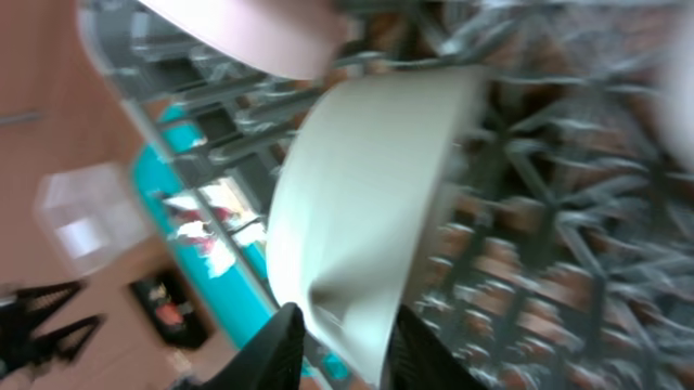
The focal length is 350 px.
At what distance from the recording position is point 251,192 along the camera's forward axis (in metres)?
0.332

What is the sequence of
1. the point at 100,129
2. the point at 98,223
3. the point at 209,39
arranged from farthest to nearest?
1. the point at 98,223
2. the point at 100,129
3. the point at 209,39

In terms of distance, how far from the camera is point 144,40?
1.069 feet

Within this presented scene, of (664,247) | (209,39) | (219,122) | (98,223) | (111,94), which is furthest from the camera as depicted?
(98,223)

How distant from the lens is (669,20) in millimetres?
150

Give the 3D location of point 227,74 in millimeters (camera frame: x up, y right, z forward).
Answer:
(116, -114, 341)

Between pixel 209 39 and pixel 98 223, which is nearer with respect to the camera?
pixel 209 39

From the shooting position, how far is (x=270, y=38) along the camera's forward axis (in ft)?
0.525

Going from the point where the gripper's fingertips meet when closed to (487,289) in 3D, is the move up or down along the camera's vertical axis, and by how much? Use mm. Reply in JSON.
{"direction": "down", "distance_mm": 39}

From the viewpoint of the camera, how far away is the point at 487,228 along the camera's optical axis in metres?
0.249

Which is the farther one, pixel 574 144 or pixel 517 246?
pixel 517 246

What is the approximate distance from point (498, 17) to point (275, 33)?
0.122 metres

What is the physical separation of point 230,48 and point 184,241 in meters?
0.400

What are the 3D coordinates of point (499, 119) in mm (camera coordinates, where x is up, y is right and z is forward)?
(45, 95, 215)

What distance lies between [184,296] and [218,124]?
20.55 inches

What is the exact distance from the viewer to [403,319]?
85 mm

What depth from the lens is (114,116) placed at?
0.576m

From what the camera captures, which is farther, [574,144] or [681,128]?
[574,144]

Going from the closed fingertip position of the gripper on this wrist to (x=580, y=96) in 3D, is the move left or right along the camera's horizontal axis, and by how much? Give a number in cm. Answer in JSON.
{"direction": "right", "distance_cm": 12.6}

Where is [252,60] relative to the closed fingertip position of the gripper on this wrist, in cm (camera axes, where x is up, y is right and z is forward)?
(9.7, -4.3, 7.0)

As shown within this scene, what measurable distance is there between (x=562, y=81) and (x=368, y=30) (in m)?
0.124

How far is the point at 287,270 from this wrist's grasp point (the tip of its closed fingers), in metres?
0.029

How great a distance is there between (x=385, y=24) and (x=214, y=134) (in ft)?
0.635

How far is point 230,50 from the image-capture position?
0.526 feet

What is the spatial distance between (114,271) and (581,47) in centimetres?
113.2

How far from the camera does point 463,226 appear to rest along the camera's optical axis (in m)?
0.259

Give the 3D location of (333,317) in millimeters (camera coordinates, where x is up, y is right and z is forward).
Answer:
(-37, -3, 103)
